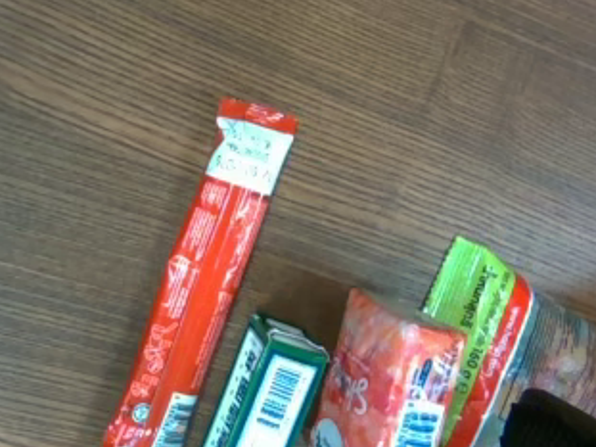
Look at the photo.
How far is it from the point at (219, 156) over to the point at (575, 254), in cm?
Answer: 17.3 cm
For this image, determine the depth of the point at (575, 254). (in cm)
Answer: 30.2 cm
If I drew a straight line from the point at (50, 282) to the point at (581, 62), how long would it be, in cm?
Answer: 24.3 cm
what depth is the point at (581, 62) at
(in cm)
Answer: 28.9 cm
